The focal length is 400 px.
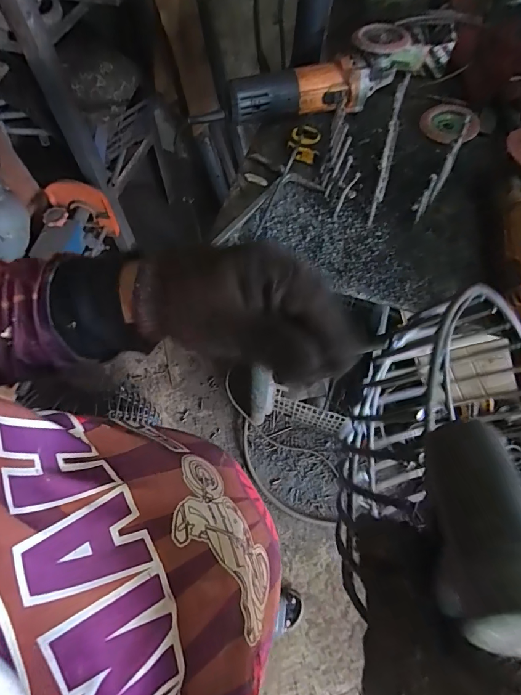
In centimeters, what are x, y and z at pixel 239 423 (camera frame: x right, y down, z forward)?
(-7.0, 25.2, 133.5)

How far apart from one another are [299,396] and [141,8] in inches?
43.57

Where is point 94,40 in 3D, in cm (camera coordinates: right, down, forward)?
(-47.4, -87.5, 115.1)

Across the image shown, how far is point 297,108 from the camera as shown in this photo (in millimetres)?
623

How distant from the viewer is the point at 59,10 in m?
0.995

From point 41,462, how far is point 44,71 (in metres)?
1.108

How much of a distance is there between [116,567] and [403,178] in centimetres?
60.1

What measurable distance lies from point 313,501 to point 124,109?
4.417 feet

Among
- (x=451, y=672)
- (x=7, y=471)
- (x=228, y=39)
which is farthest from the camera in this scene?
(x=228, y=39)

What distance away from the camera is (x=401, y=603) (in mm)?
171

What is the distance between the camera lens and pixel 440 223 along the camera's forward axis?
1.850 feet

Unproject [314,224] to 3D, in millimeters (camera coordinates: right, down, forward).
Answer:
(74, -168, 551)

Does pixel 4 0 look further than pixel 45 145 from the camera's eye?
No

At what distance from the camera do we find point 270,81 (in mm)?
593

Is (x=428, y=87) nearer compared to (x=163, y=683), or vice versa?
(x=163, y=683)

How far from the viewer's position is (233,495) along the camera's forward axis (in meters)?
0.323

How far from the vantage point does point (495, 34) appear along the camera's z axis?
63.6 cm

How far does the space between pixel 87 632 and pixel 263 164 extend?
0.567m

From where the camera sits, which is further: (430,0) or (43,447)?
(430,0)

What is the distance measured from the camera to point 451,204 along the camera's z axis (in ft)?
1.914

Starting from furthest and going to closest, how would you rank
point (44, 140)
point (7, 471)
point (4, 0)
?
point (44, 140), point (4, 0), point (7, 471)

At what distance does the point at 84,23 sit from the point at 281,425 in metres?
1.287

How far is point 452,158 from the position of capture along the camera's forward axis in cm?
49.3
